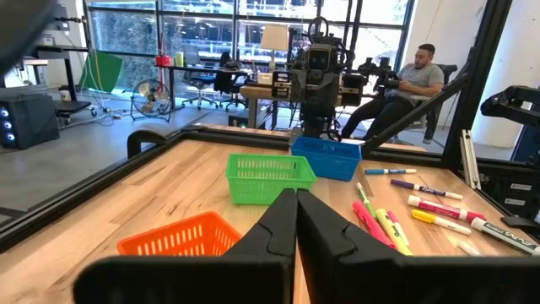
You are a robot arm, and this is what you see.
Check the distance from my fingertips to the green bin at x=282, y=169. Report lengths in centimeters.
44.3

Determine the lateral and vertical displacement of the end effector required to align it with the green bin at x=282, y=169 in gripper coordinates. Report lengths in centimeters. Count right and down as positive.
[0.9, 16.1]

